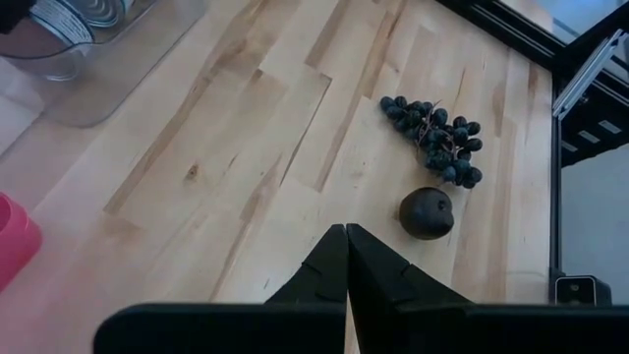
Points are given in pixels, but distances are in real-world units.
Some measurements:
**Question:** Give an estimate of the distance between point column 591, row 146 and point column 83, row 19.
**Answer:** 87.7 cm.

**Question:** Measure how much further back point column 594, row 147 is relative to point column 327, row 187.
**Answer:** 31.2 cm.

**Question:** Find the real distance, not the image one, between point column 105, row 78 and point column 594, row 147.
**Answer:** 87.5 cm.

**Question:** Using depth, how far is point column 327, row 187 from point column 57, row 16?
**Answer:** 27.4 cm.

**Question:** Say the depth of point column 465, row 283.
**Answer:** 36.5 cm.

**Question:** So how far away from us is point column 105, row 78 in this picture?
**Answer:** 32.1 cm.

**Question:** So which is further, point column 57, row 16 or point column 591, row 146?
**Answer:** Point column 591, row 146.

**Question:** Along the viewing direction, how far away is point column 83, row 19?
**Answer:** 25.1 cm.

